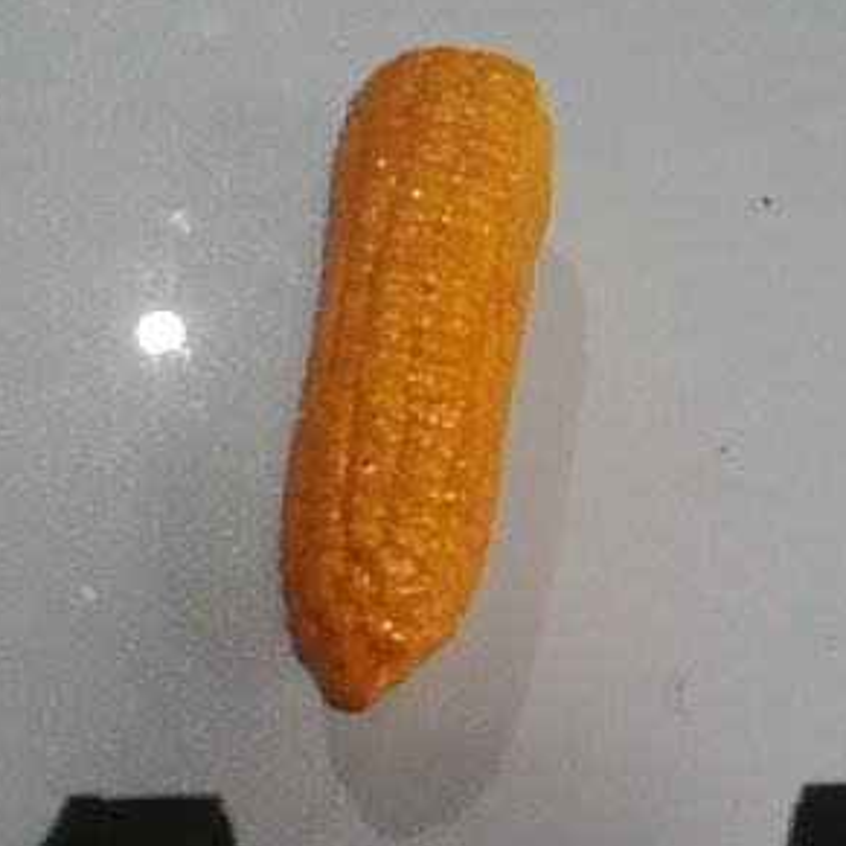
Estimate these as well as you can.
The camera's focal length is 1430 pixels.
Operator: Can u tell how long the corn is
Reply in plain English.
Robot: Roughly 13.1 centimetres at its longest.
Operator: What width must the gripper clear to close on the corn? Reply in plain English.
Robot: That'd be about 3.7 centimetres.
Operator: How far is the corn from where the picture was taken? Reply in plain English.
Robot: The depth is 26.6 centimetres.
